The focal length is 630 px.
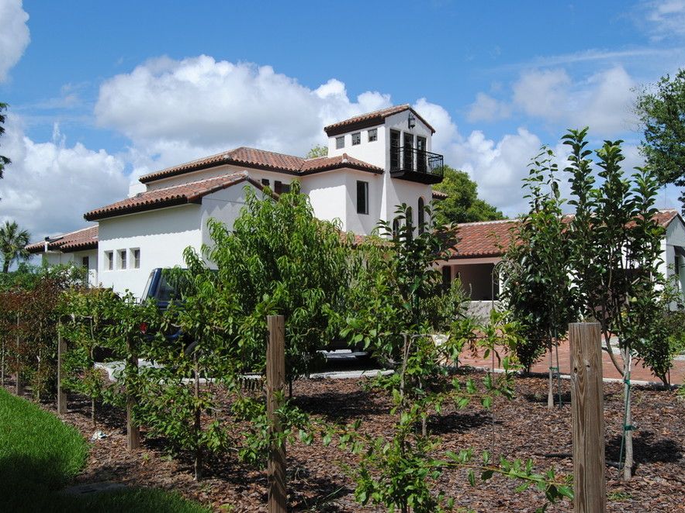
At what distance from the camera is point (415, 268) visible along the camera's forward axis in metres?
4.92

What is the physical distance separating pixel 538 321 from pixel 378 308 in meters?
5.51

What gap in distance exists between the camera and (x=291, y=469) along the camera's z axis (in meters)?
5.92

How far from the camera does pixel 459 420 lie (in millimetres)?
8300

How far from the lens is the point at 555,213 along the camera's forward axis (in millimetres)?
6358

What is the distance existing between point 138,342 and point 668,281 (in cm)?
596

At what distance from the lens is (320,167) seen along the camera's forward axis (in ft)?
100

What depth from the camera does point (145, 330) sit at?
6.86 m

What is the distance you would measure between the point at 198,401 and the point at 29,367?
514 centimetres

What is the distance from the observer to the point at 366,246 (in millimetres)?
7854

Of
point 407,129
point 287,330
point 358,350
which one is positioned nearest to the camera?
point 287,330

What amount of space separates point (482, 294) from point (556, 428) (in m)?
26.3

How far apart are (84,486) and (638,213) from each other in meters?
5.36

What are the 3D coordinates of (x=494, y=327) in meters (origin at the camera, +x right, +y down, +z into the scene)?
(0.85, 0.40, 3.54)

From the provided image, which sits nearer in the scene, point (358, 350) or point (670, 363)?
point (670, 363)

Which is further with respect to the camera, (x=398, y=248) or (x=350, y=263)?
(x=350, y=263)

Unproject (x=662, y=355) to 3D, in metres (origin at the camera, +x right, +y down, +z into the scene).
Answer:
(4.64, 1.43, 9.08)

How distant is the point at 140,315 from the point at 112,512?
217 centimetres

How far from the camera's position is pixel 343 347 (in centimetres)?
1310

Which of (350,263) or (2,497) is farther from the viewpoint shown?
(350,263)

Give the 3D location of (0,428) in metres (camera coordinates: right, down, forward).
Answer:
(-3.96, 2.00, 7.46)

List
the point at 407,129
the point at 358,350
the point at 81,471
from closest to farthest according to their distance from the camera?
the point at 81,471 < the point at 358,350 < the point at 407,129

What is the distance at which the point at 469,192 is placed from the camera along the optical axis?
151ft
